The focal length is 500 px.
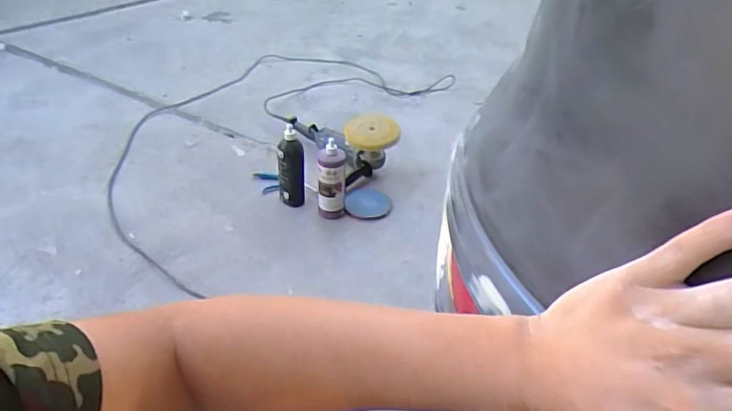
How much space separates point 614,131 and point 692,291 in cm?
9.3

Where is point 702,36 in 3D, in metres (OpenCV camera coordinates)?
(0.151, -0.076, 0.222)

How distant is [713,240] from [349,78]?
6.664ft

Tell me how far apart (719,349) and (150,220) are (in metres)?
1.419

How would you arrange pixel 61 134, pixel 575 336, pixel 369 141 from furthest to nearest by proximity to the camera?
pixel 61 134, pixel 369 141, pixel 575 336

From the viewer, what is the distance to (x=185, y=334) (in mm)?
324

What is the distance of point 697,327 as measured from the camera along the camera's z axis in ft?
0.711

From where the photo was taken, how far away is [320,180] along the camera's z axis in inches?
53.62

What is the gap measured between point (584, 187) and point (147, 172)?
157.5cm

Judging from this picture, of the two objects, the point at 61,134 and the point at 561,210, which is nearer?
the point at 561,210

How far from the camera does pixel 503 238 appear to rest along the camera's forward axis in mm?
354

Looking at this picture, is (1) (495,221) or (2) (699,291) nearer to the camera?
(2) (699,291)

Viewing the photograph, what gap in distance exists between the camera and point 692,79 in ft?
0.752

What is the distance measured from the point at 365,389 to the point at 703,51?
24.9 centimetres

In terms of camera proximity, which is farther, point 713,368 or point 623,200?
point 623,200

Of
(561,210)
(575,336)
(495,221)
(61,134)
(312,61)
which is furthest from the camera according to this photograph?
(312,61)

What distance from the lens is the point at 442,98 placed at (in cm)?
202.8

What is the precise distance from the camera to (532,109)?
34.4 centimetres

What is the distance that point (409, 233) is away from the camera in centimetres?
141.9

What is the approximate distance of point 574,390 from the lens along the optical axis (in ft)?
0.823

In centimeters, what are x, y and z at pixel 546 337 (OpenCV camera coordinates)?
(9.9, 7.3, 27.3)

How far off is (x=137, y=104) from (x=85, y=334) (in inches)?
73.08

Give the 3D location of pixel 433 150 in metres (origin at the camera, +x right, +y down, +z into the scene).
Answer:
(0.259, -0.212, 1.899)
